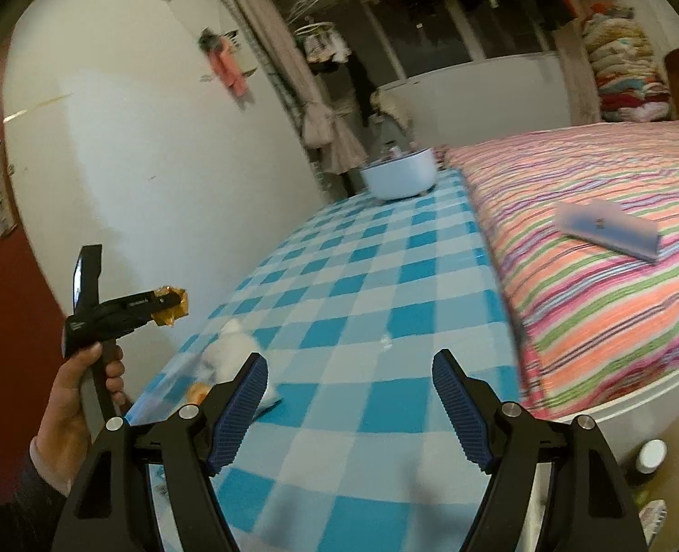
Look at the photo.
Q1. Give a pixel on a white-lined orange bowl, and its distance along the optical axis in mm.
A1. white-lined orange bowl not visible

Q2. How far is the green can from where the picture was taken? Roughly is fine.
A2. can't see any green can

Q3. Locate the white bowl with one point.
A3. x=401, y=176

